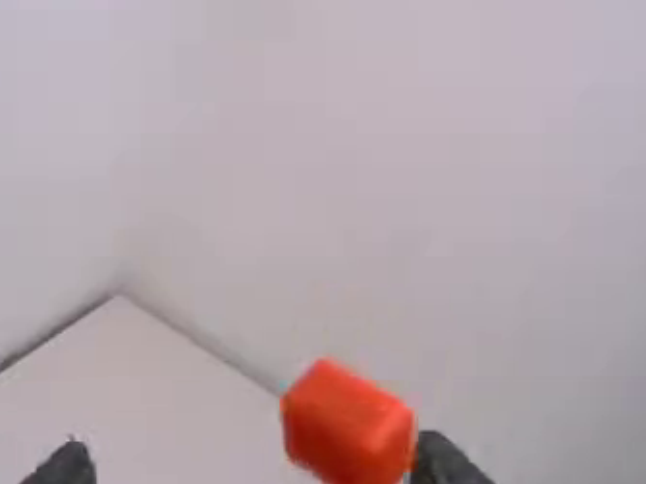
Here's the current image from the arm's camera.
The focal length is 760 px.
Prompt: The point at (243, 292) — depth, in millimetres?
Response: Maybe 1026mm.

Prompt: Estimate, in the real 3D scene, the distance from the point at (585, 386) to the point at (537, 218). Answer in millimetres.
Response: Estimated: 212mm.

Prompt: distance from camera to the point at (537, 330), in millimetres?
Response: That's 931mm.

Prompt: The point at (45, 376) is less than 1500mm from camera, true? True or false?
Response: True.

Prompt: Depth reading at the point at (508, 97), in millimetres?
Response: 863mm.

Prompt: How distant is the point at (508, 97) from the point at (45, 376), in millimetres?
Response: Estimated: 619mm.

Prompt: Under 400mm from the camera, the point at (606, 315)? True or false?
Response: False.

